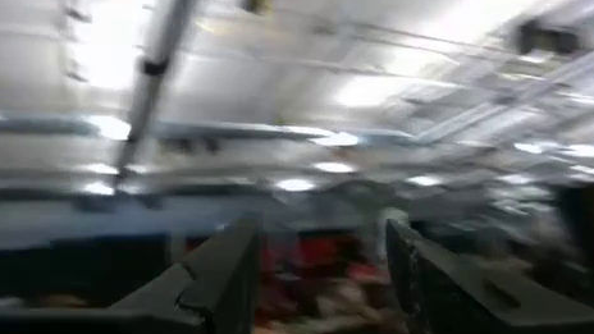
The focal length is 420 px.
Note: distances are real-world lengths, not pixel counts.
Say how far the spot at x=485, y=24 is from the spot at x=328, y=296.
About 253.8 centimeters.
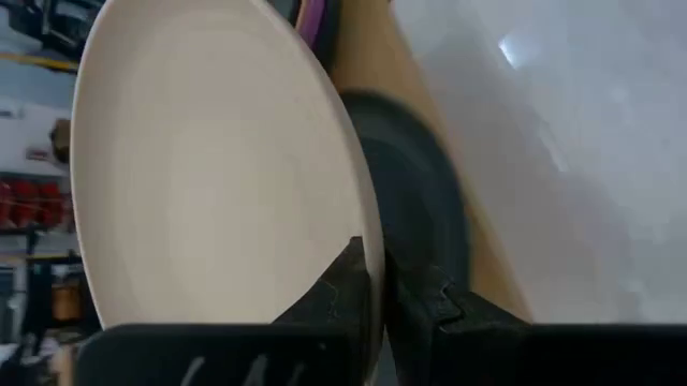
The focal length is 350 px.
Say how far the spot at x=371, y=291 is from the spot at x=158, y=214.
About 15.5 centimeters.
